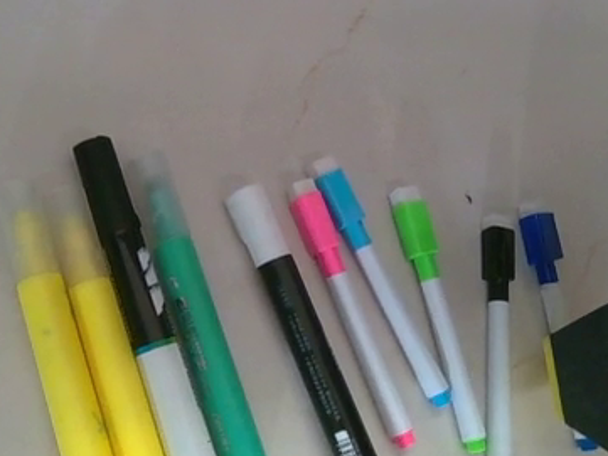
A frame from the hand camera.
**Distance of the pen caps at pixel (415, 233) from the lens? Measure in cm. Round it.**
29

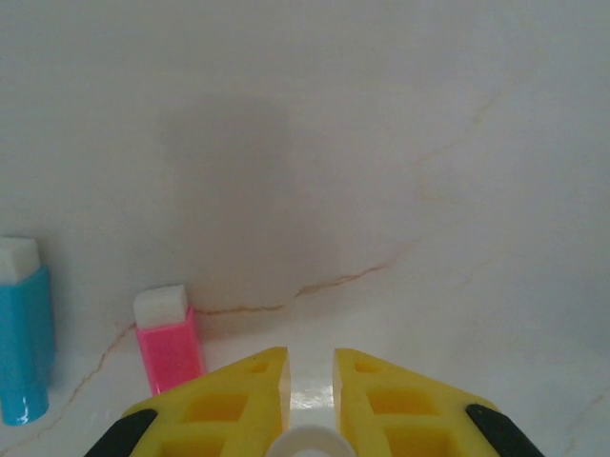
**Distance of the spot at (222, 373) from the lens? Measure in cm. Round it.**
8

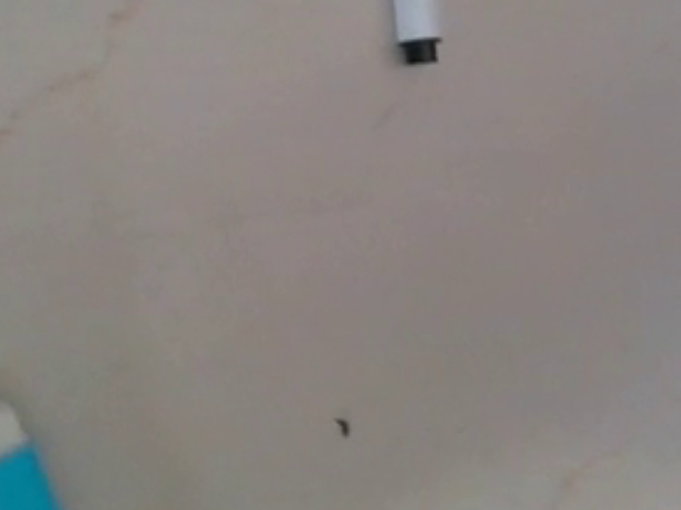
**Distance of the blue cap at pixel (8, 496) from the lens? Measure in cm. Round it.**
17

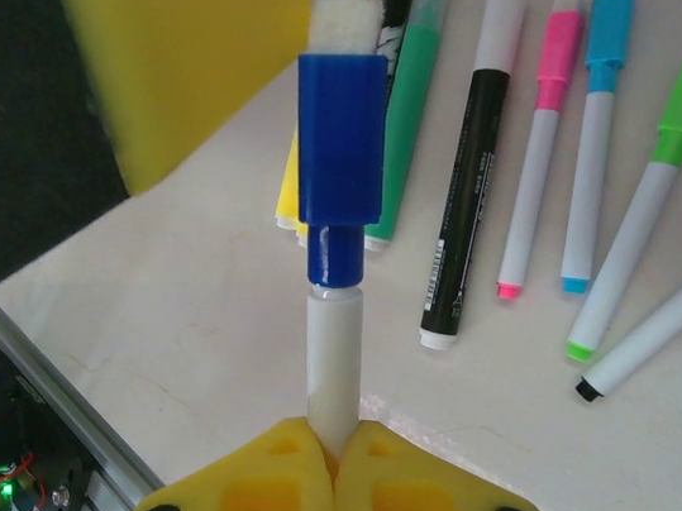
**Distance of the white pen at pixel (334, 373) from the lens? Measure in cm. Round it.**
8

